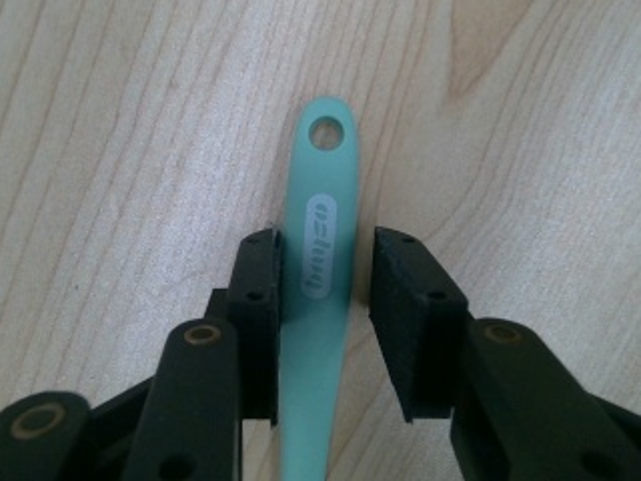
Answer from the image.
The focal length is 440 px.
Q: what is distance of the mint-green handle to the camera
A: 9.1 cm
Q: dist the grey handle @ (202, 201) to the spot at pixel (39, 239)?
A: not in this picture
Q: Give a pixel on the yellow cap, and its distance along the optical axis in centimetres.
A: not in frame
Q: So how far away from us is the spot at pixel (201, 127) in this picture?
A: 10.5 cm
